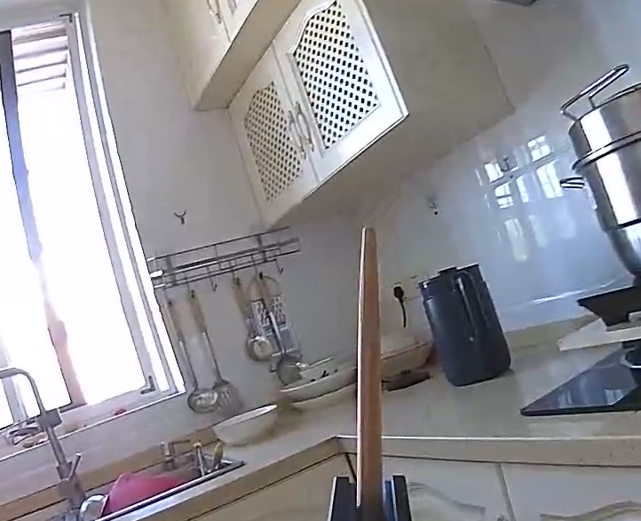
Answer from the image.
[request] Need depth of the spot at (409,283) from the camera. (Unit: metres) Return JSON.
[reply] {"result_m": 1.662}
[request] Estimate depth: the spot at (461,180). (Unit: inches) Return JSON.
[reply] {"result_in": 54.7}
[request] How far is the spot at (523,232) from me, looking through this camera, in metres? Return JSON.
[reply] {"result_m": 1.265}
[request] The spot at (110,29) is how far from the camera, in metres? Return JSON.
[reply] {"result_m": 1.651}
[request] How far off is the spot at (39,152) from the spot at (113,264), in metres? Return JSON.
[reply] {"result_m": 0.452}
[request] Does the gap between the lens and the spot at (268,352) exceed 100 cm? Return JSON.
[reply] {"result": true}
